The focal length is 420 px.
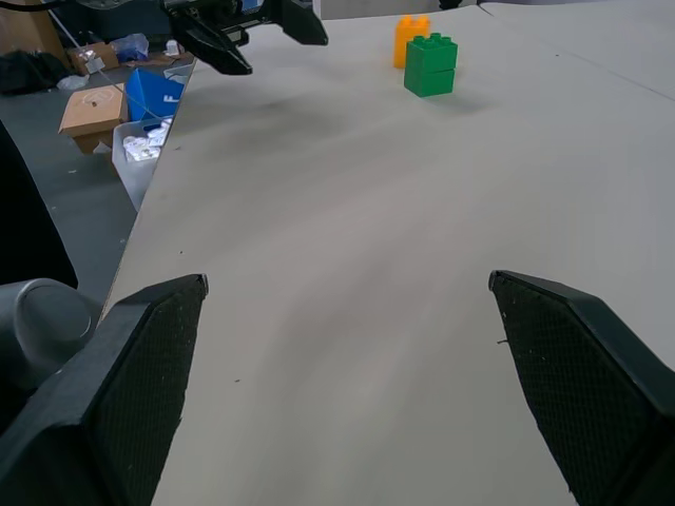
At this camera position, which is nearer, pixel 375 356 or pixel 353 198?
pixel 375 356

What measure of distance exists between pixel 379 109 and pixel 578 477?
11.97 inches

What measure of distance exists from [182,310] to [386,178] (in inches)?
7.28

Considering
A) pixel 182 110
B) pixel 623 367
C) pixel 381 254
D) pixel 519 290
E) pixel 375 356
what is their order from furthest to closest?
pixel 182 110 > pixel 381 254 > pixel 375 356 > pixel 519 290 > pixel 623 367

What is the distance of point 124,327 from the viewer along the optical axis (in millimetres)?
69

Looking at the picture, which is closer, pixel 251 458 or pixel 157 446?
pixel 157 446

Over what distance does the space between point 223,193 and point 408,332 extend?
0.144m

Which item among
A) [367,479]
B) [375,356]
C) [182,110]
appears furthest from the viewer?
[182,110]

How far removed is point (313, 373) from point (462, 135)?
0.213 m

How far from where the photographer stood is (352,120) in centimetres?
31.6

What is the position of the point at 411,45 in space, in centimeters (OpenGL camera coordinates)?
(6.6, 16.8, -33.9)

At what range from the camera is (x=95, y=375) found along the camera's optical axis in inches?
2.32

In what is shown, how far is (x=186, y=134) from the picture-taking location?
0.310 m

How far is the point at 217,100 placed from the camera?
0.360 metres

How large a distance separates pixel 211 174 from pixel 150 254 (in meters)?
0.077

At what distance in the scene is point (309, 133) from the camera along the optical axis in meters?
0.302

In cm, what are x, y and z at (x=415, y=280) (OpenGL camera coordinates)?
(3.7, -1.3, -18.2)

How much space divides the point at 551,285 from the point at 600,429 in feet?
0.098

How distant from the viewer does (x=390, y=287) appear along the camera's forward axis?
0.592ft

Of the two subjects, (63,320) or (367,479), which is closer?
(367,479)

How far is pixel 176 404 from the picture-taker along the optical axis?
8.1cm

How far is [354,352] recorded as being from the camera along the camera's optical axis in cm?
15.6

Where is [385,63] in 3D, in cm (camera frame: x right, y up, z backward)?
(5.5, 19.0, -41.8)
